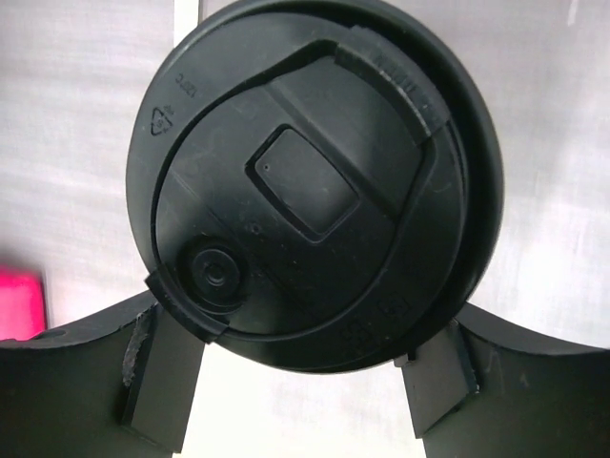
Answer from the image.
camera depth of the black lid at (305, 180) (centimeters):
7.2
camera-nearest of the spot at (51, 261) and the spot at (519, 346):
spot at (519, 346)
depth order the spot at (422, 361) vs the spot at (340, 317) - farther:
spot at (422, 361)
distance the black lid at (305, 180) to the spot at (422, 361) (centimeters):
6.7
distance camera to the spot at (333, 73) (centimeters):
6.7
